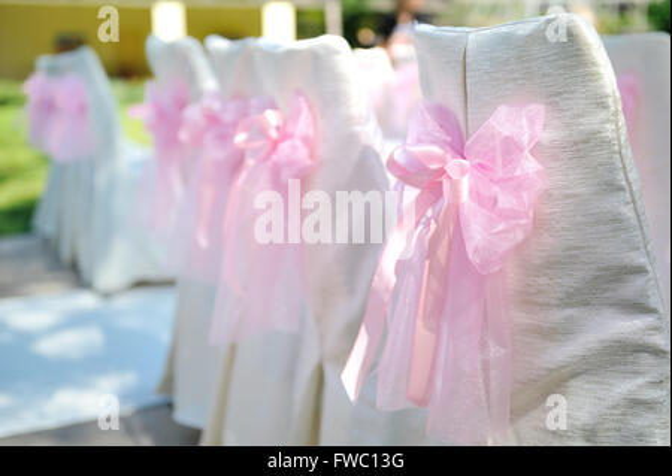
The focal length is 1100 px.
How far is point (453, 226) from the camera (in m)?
1.78
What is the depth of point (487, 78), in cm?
174.6
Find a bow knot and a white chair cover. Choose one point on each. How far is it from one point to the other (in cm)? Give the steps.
Bow knot: at (453, 272), depth ~ 179.3 cm
White chair cover: at (338, 272), depth ~ 215.4 cm
Difference across the image ~ 18.8 cm
Depth difference = 215.4 - 179.3 = 36.1 cm
Distance = sqrt(difference across the image**2 + depth difference**2) = sqrt(18.8**2 + 36.1**2) = 40.7 cm
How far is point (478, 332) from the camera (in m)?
1.76
